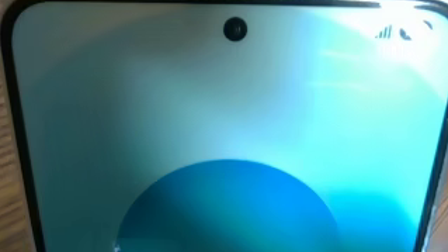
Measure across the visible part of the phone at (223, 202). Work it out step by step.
Physical span ≈ 6.7 cm
Opposite edges: (27, 202), (433, 202)
Span in the image = 433 - 27 = 406 px
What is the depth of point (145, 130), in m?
0.070
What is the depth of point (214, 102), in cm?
6.8
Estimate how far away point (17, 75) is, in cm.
6.8
